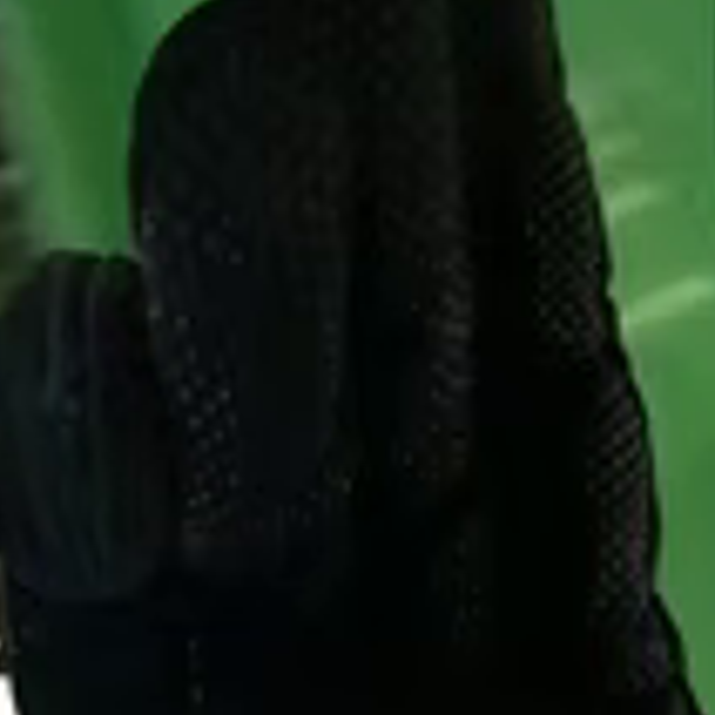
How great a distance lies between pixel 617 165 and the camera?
1161 mm

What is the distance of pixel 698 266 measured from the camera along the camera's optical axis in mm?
1158

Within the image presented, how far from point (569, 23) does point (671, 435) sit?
0.407 meters

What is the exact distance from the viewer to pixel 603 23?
1.132m

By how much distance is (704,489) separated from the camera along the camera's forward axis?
47.98 inches

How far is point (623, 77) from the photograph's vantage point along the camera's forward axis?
113.7cm

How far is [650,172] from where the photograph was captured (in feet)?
3.776

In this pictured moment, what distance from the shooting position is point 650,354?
1198mm

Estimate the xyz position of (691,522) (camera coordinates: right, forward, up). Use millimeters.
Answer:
(547, 1235, -152)

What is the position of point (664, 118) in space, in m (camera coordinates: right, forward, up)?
(0.466, 1.134, 0.205)

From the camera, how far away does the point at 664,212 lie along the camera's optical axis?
1.157 metres

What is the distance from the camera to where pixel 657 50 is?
112.1 centimetres

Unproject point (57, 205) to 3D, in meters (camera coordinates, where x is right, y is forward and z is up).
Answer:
(-0.553, 1.415, 0.159)
